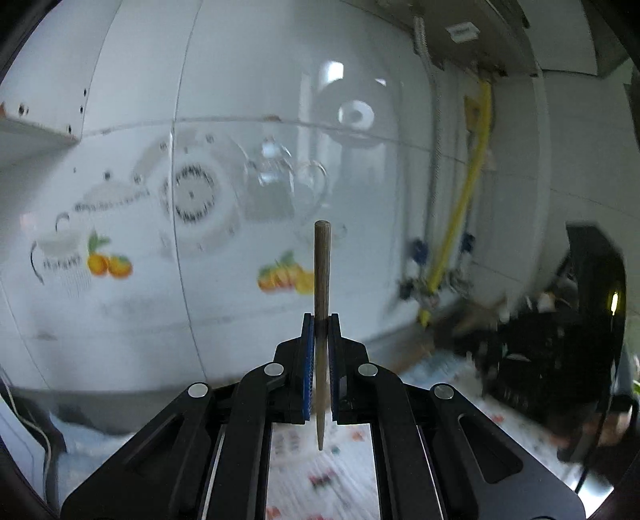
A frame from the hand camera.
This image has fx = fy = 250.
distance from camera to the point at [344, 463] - 29 centimetres
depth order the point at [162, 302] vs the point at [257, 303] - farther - The point at [257, 303]
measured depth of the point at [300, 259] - 33 centimetres
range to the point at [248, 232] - 29 centimetres
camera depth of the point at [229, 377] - 33 centimetres
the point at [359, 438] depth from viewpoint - 34 centimetres
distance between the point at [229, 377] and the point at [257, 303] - 14 centimetres
